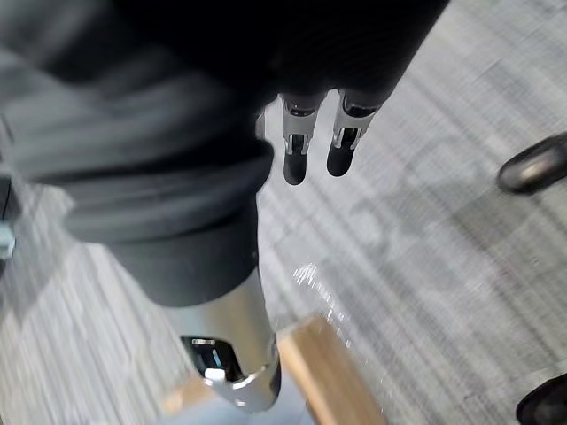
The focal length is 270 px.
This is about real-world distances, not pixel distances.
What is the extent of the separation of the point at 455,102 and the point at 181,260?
570mm

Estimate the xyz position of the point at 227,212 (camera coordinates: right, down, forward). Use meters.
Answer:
(-0.014, -0.003, 0.077)

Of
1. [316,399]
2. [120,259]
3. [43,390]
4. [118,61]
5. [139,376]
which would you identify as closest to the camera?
[118,61]

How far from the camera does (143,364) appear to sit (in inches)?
35.04

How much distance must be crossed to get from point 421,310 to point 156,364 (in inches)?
31.50

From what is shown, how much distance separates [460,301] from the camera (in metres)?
0.462

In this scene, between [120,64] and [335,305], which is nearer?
[120,64]

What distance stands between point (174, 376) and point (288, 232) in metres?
0.594

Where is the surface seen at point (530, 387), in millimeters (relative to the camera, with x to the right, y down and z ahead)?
(404, 262, 412)

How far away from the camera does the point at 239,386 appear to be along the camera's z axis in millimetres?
140

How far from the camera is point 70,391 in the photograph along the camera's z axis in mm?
1143

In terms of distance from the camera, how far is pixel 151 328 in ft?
2.856

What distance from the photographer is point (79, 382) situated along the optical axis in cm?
110.4

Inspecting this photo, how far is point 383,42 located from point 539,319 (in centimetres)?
56.6

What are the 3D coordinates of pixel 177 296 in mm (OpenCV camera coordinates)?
(-32, 24, 88)

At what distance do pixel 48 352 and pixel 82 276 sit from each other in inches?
20.22

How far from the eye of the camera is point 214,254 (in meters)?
0.084

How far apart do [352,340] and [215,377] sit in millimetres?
486

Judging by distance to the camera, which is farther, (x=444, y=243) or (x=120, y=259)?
(x=444, y=243)

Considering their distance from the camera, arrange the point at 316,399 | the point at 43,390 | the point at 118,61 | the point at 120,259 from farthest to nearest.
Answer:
the point at 43,390
the point at 316,399
the point at 120,259
the point at 118,61

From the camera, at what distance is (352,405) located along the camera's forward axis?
1.601 feet

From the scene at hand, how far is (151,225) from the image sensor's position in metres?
0.071

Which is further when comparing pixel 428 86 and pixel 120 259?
pixel 428 86
